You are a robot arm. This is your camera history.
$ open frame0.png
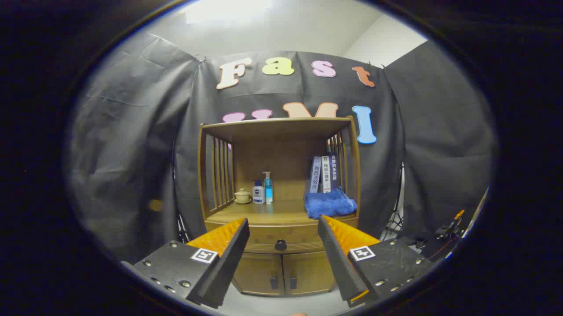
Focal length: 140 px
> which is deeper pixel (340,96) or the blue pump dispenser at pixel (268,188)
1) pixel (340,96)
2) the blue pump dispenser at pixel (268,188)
1)
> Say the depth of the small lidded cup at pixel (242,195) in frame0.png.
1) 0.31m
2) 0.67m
2)
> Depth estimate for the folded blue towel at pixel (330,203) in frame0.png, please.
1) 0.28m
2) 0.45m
2)
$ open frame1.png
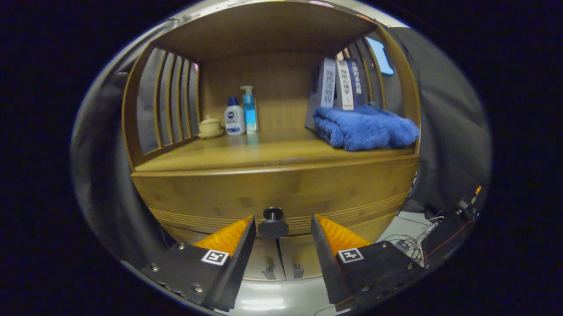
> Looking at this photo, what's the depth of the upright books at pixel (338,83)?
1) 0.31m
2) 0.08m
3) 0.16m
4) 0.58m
1)
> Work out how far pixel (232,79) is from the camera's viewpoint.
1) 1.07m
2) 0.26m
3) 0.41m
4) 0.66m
3)
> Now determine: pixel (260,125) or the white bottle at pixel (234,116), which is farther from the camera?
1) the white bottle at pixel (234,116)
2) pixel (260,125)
2)
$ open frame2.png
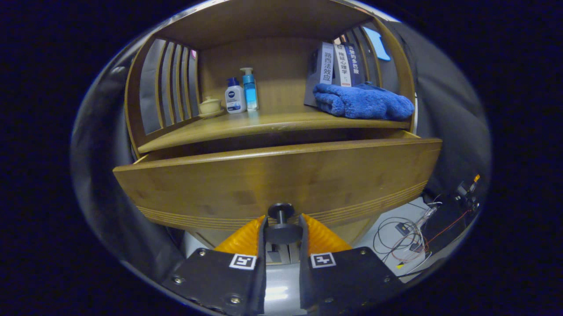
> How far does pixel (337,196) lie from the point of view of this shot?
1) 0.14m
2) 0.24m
1)
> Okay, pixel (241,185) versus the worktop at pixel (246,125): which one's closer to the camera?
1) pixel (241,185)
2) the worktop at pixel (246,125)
1)
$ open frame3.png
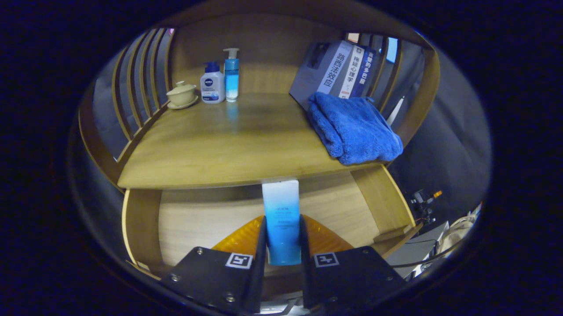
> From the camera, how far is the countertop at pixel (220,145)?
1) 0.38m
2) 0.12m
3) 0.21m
3)
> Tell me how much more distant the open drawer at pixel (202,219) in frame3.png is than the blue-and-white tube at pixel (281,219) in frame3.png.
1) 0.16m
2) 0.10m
2)
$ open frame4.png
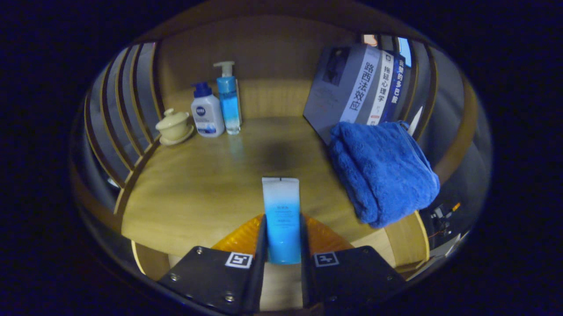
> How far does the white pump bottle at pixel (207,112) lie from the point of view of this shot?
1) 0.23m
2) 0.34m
1)
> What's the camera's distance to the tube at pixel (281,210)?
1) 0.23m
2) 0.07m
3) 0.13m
3)
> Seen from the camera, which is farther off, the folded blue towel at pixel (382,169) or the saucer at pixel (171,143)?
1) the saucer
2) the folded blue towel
1)
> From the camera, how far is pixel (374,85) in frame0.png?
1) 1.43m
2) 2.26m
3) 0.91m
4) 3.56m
3)
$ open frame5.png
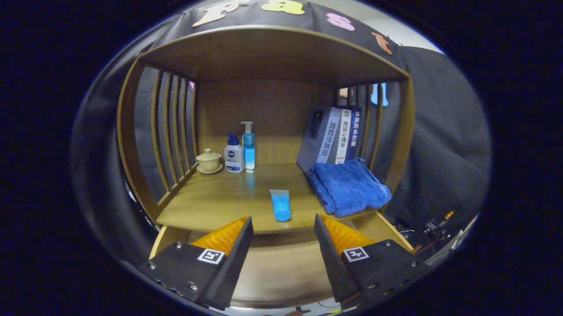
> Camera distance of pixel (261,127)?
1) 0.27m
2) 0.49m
2)
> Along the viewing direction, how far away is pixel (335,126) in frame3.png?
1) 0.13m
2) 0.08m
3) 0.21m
3)
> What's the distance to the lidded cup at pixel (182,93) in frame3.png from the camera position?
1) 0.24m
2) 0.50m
1)
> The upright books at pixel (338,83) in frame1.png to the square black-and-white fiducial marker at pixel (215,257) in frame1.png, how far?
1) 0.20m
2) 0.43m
2)
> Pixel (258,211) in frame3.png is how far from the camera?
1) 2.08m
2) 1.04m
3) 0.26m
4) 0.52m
3)
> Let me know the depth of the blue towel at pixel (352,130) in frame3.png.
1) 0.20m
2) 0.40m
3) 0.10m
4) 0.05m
1)
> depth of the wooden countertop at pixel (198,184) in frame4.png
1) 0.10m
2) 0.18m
2)
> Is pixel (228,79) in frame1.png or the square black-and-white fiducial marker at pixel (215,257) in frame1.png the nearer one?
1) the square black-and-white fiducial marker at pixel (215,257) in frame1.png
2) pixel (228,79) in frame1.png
1)
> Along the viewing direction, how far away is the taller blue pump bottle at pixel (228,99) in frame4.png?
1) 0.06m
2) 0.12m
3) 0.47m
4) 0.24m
4)
